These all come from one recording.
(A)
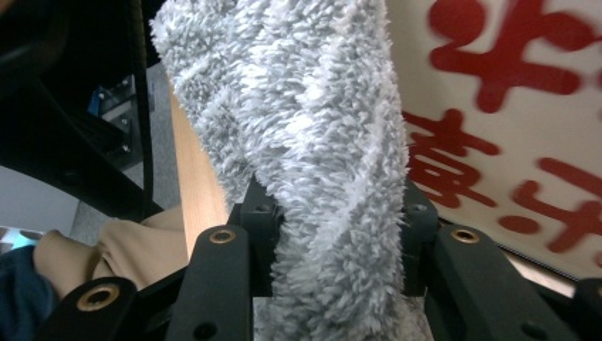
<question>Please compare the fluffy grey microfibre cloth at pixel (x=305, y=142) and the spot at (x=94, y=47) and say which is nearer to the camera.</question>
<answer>The nearer one is the fluffy grey microfibre cloth at pixel (x=305, y=142).</answer>
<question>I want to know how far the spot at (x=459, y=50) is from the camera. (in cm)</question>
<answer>About 9.7 cm from the camera.</answer>
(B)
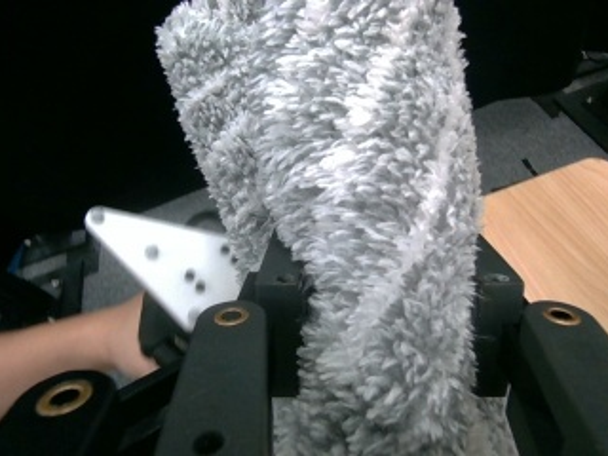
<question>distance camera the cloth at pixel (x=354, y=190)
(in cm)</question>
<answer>Close to 7.3 cm.</answer>
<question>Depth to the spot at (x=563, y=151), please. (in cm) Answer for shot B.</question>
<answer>127.6 cm, roughly.</answer>
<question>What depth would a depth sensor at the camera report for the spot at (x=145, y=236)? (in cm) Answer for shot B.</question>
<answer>Roughly 19.4 cm.</answer>
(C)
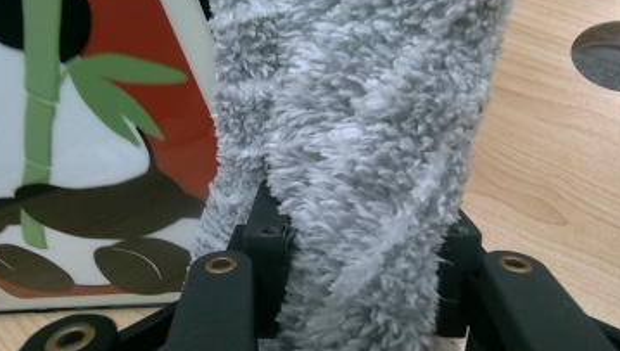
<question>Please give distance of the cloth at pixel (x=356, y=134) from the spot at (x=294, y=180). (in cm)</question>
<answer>approx 1.6 cm</answer>
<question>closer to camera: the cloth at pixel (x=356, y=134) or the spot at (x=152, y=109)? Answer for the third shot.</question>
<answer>Looks like the cloth at pixel (x=356, y=134).</answer>
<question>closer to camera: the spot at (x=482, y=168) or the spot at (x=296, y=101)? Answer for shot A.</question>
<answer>I'd say the spot at (x=296, y=101).</answer>
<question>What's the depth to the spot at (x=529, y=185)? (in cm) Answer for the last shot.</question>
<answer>Its depth is about 18.0 cm.</answer>
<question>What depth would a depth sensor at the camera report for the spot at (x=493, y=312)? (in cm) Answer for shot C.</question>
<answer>6.4 cm.</answer>
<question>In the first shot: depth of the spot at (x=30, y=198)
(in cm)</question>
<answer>108.3 cm.</answer>
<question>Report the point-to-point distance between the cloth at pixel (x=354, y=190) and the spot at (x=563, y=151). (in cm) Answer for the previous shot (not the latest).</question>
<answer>Approximately 148.6 cm.</answer>
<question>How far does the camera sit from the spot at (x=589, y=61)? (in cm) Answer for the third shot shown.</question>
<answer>The depth is 20.3 cm.</answer>
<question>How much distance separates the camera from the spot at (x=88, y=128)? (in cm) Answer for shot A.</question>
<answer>116.0 cm.</answer>
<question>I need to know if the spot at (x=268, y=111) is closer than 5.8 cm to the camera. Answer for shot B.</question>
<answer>No.</answer>
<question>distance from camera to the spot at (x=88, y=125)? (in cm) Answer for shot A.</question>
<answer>That's 115.6 cm.</answer>
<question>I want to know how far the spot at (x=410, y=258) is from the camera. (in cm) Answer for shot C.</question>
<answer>7.1 cm from the camera.</answer>
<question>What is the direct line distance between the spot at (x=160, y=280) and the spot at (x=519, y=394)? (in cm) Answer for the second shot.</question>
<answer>15.9 cm</answer>
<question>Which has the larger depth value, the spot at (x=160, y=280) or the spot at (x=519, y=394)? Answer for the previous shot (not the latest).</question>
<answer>My answer is the spot at (x=160, y=280).</answer>
